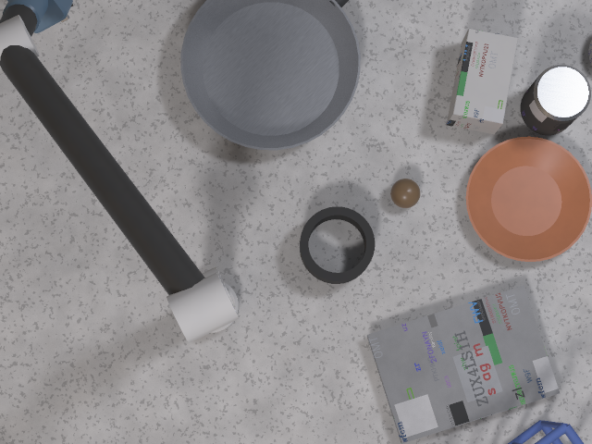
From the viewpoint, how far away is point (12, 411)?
1818 mm

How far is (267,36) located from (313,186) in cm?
21.5

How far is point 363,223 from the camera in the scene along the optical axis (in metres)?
1.80

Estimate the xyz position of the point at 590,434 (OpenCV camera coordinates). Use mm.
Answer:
(390, 281, 1819)

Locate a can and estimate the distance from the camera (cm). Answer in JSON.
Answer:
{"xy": [555, 100], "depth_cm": 176.0}

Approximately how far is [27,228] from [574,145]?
74.8 centimetres

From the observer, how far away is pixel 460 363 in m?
1.81

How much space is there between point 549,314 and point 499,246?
0.373 feet

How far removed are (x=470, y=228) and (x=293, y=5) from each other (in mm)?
388

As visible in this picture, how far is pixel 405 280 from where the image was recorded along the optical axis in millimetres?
1842

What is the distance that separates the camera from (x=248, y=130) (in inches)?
73.25

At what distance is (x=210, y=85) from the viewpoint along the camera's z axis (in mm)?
1868

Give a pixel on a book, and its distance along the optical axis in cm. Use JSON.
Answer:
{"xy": [462, 364], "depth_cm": 180.7}

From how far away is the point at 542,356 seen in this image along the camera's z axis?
1.81 m

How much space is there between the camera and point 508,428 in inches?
71.63

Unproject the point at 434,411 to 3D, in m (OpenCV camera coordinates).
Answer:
(0.181, 0.248, 1.800)
